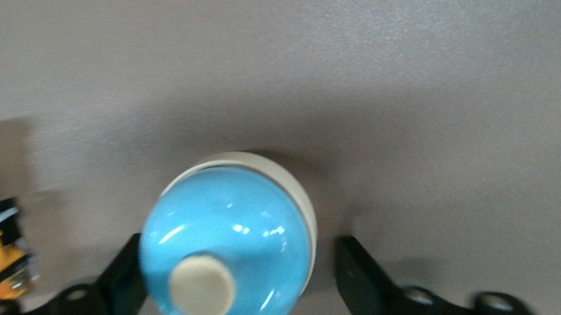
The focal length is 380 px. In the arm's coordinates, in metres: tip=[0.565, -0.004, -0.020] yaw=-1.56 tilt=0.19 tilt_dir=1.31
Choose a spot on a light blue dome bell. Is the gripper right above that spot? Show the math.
Light blue dome bell: at (229, 236)
Going straight down, the gripper lands at: (246, 243)
Error right in the image ≈ 0.006 m, after correcting for the viewing angle (in raw pixels, the point is left of the landing spot)
Error up in the image ≈ 0.024 m
Image right, in the arm's axes = (cos(yaw), sin(yaw)) = (cos(-1.56), sin(-1.56)) = (0.011, -1.000)
Image up, in the arm's axes = (-sin(yaw), cos(yaw)) = (1.000, 0.011)
Move = error right × image right + error up × image up = 0.006 × (0.011, -1.000) + 0.024 × (1.000, 0.011) = (0.024, -0.006) m
New position = tip + move = (0.565, -0.004) + (0.024, -0.006) = (0.589, -0.010) m
Length of the move = √(0.024² + (-0.006)²) = 0.025 m
Lined up (within 0.02 m)? 0.025 ≥ 0.02, so no
